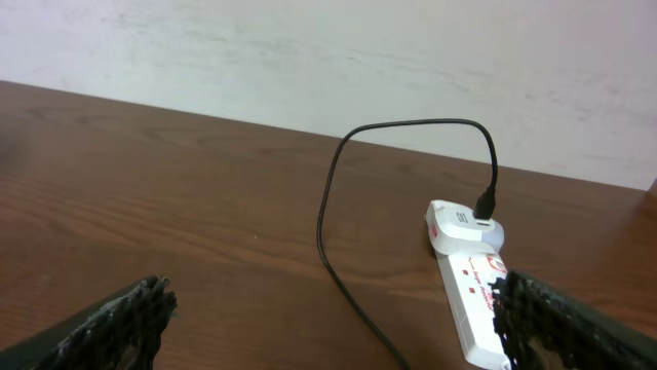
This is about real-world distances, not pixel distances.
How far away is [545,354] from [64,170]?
1.700 feet

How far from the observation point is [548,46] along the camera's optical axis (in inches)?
20.06

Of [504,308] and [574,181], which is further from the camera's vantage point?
[574,181]

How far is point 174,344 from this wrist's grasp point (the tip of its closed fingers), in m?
0.205

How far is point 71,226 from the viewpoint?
33.6 cm

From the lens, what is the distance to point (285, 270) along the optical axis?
1.048 ft

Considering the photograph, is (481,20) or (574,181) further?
(574,181)

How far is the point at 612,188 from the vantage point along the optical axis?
57.4 cm

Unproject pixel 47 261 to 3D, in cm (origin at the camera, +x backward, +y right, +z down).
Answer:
(-29.5, -24.9, 7.0)

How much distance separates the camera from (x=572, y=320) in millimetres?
62

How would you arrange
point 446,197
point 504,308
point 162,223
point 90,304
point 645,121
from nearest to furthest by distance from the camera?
point 504,308, point 90,304, point 162,223, point 446,197, point 645,121

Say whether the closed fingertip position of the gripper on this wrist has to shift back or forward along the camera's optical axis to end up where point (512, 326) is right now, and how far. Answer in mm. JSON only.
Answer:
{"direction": "back", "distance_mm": 17}

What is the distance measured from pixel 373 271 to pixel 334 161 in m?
0.210

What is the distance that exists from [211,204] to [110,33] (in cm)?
40.1

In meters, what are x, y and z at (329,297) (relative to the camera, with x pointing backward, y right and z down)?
(-0.299, 0.003, 0.102)

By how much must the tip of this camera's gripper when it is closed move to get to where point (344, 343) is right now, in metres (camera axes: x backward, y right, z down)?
(-0.167, 0.015, 0.091)

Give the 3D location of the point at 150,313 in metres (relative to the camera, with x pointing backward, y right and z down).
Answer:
(-0.090, -0.048, 0.036)

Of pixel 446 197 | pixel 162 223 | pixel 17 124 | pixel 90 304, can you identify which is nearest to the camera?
pixel 90 304

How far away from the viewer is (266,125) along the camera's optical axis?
0.613m

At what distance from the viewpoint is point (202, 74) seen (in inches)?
22.88

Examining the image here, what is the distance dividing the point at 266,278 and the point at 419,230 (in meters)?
0.192

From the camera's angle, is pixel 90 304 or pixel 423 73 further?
pixel 423 73

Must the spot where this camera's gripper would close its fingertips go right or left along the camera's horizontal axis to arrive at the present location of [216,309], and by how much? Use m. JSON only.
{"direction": "left", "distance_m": 0.090}

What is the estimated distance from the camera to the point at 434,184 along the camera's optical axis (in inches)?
19.61

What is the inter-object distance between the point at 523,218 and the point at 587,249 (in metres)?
0.079

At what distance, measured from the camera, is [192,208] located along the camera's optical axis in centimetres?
38.5
